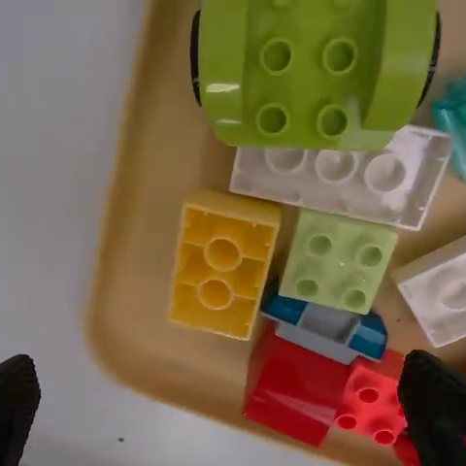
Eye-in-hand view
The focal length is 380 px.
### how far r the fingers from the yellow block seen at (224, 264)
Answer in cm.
I'd put it at 5.1 centimeters.

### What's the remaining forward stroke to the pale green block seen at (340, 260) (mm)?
Around 49 millimeters forward.

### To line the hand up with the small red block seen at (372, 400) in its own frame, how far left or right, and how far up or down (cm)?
The in-plane displacement from the gripper axis to the small red block seen at (372, 400) amounts to 6.3 centimeters right and 5.6 centimeters down.

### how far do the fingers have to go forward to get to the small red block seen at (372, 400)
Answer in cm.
Still 3.9 centimeters.

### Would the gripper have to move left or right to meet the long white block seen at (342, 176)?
Confirmed: right.

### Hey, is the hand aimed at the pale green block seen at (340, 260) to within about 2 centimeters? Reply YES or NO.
NO

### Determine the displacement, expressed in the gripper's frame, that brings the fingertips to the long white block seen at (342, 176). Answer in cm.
Go 4.2 centimeters right, 3.4 centimeters up and 5.6 centimeters forward.

